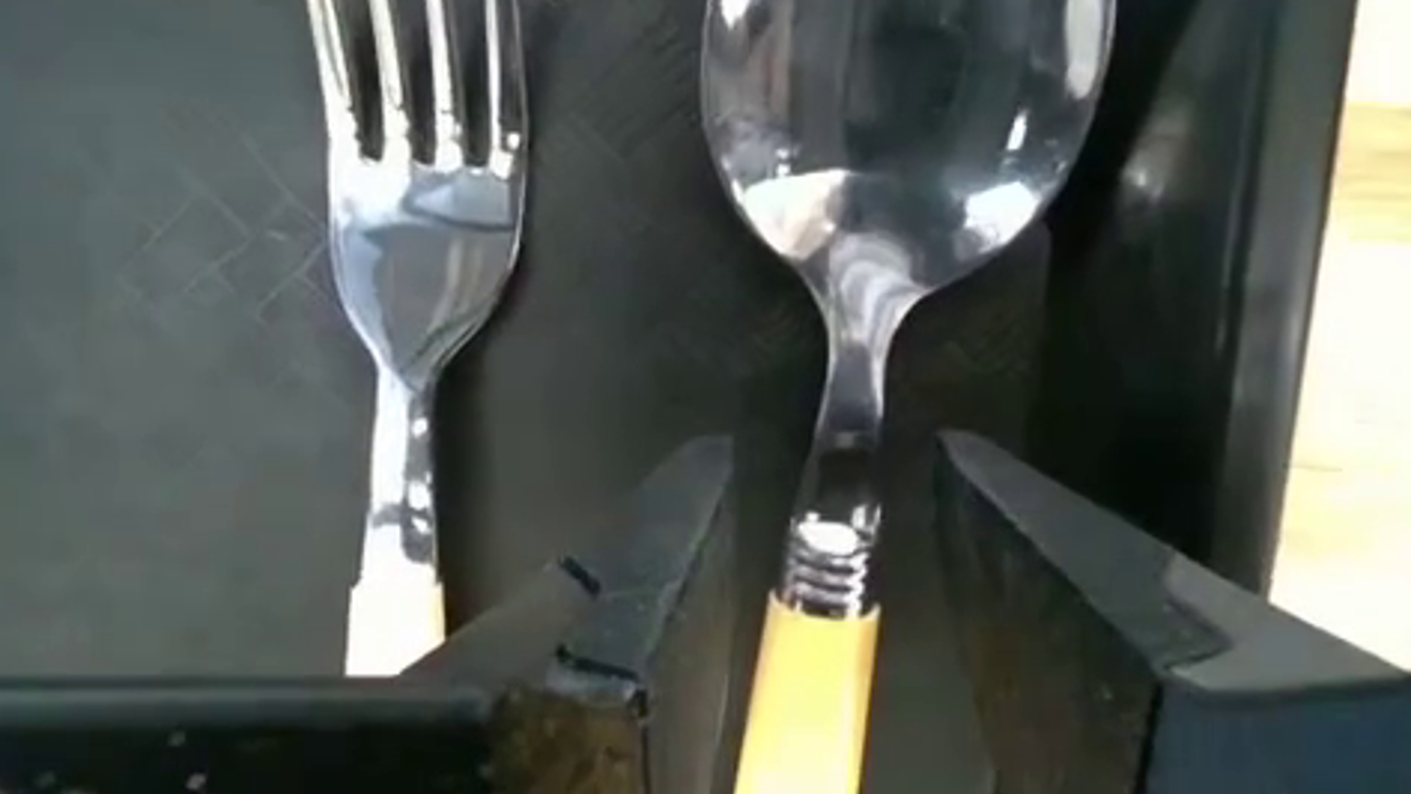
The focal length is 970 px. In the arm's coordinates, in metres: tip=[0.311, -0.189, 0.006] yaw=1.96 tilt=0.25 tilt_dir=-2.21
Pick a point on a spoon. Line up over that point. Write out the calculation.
Spoon: at (899, 40)
Spot straight below the gripper: (842, 472)
Offset right in the picture ≈ 0.005 m
Offset up in the picture ≈ 0.047 m
Picture right, in the arm's axes = (cos(yaw), sin(yaw)) = (cos(1.96), sin(1.96)) = (-0.379, 0.925)
Picture up, in the arm's axes = (-sin(yaw), cos(yaw)) = (-0.925, -0.379)
Move = offset right * picture right + offset up * picture up = 0.005 * (-0.379, 0.925) + 0.047 * (-0.925, -0.379) = (-0.045, -0.013) m
Goal = tip + move = (0.311, -0.189) + (-0.045, -0.013) = (0.266, -0.202) m
Length of the move = sqrt((-0.045)^2 + (-0.013)^2) = 0.047 m
Already lined up (within 0.02 m)? 0.047 >= 0.02, so no
